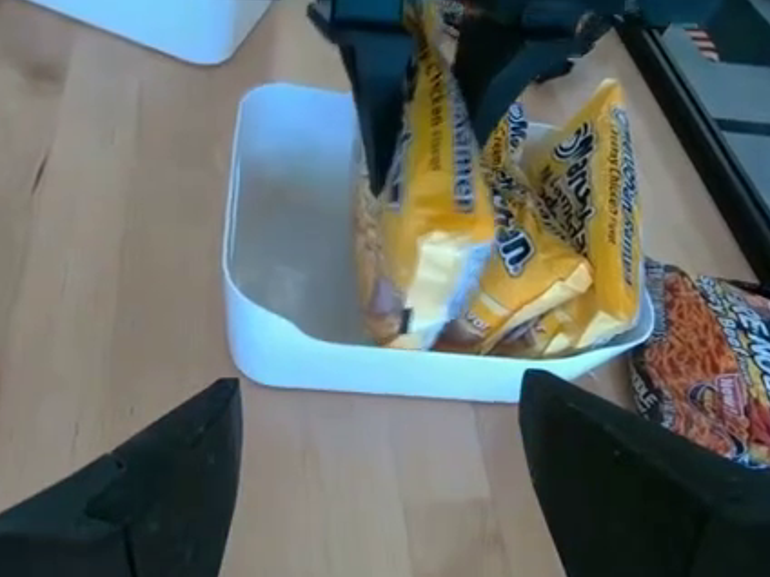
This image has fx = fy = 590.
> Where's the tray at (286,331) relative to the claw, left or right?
left
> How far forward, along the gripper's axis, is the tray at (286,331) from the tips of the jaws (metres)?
0.130
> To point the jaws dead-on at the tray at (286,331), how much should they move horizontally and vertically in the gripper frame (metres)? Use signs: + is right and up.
[-0.024, -0.039]
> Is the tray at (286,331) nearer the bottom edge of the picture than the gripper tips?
no
